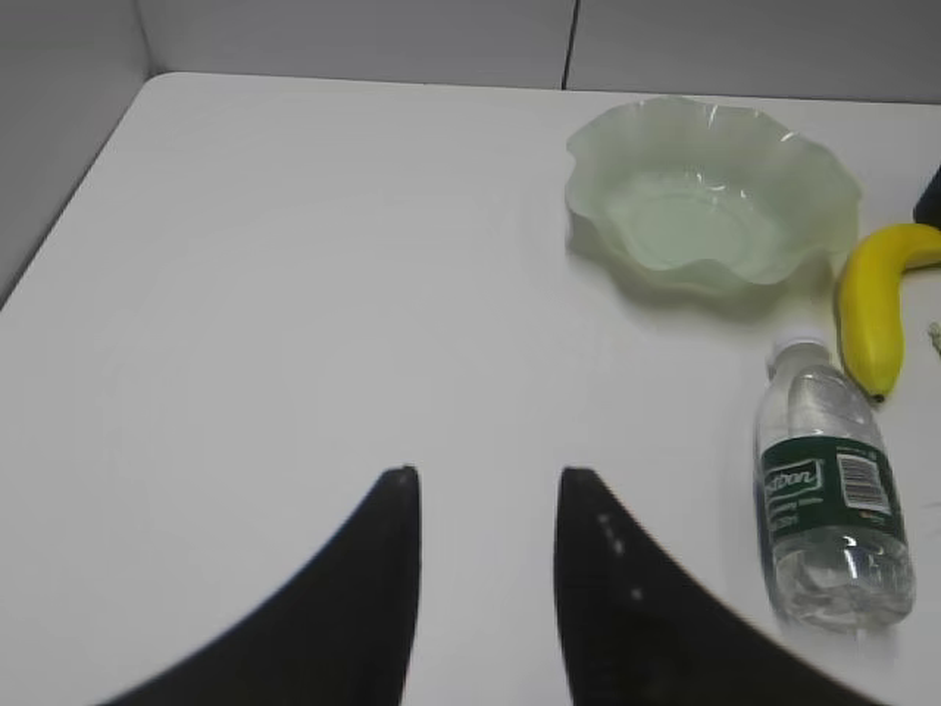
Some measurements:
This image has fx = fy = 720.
- forward distance from fingertips along the tool axis to the bottle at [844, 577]: 164 mm.
- hand-cam up/down offset from the tool axis to the bottle: 149 mm down.
